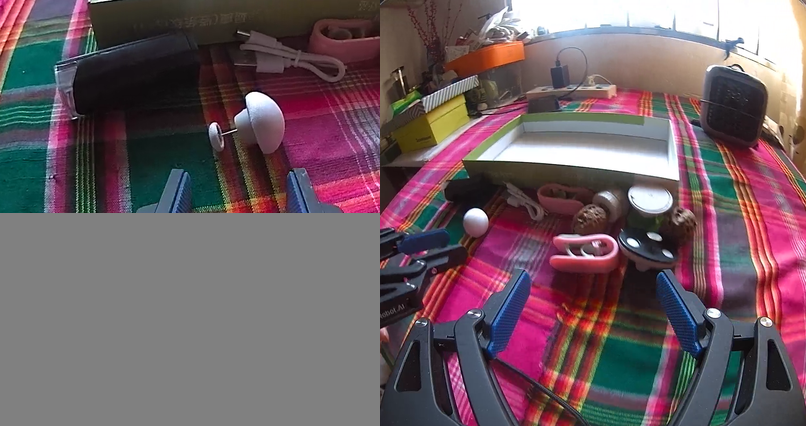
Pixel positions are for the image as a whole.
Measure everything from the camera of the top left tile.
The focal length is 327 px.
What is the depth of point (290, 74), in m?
0.173
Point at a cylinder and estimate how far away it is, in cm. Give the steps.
Pixel: (133, 75)
Opposite edges: (121, 44), (135, 96)
Apparent size = √((135 - 121)² + (96 - 44)²) = 54 px
True size ≈ 2.4 cm
Depth = focal length × true size / apparent size = 327 × 2.4 / 54 = 14.5 cm
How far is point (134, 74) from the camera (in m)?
0.135
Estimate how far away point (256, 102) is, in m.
0.129
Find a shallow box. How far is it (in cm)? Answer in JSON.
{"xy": [265, 1], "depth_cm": 16.5}
